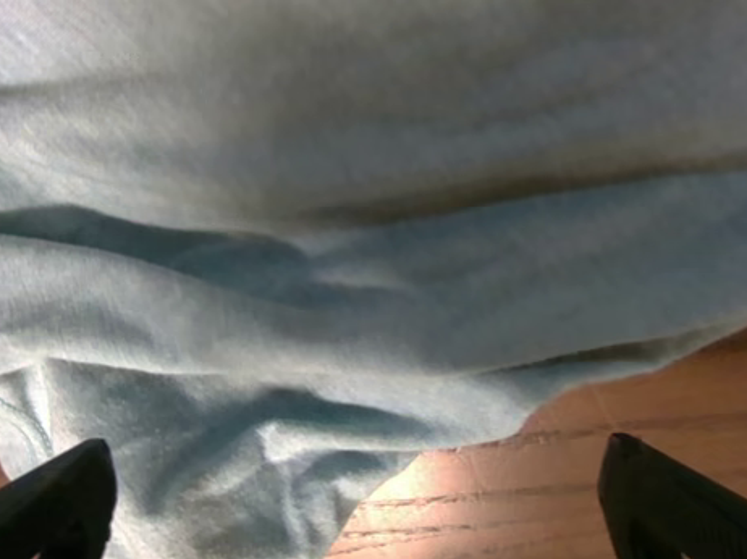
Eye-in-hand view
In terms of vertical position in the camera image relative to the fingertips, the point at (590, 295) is further up.
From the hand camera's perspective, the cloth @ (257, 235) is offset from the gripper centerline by 0.026 meters up.
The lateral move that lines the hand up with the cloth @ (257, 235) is 0.025 meters left.
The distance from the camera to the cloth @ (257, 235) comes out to 0.138 meters.
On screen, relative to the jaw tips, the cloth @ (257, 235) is higher.
